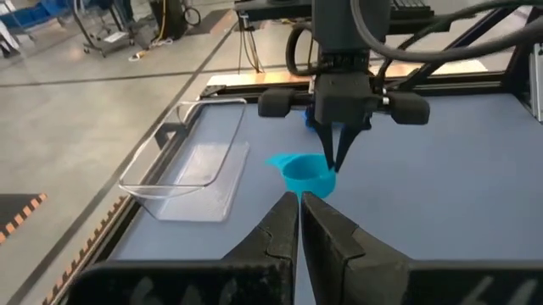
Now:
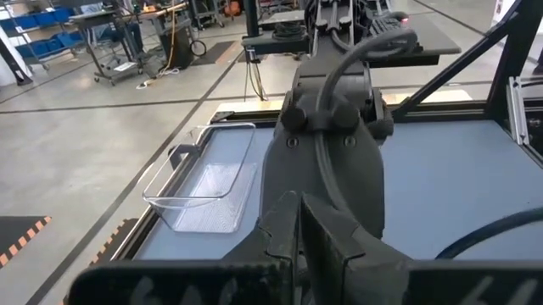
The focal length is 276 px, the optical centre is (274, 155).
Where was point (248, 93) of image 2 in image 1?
[242, 65]
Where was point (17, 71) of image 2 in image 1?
[2, 42]
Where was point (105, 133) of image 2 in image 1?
[98, 108]
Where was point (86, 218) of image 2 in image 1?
[81, 195]
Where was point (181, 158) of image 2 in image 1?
[168, 137]
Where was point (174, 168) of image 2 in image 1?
[160, 148]
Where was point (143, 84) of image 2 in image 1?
[136, 55]
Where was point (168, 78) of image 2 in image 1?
[161, 49]
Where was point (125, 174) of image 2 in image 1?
[120, 151]
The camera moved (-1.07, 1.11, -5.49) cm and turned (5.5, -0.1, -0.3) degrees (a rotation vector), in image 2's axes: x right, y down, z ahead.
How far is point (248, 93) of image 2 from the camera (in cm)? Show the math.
Same point in image 1: (242, 65)
Lens distortion: small
With the camera's turn undone = (242, 65) rotated by (-5.5, 0.1, 0.3) degrees = (244, 93)
Parallax in x = 244 − 248 = -4 px, too small to triangulate
Estimated depth ≈ 324.3 cm
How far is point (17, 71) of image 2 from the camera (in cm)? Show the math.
Same point in image 1: (2, 42)
Lens distortion: small
With the camera's turn undone = (2, 42) rotated by (-5.5, 0.1, 0.3) degrees = (13, 71)
Parallax in x = 13 − 17 = -4 px, too small to triangulate
Estimated depth ≈ 447.8 cm
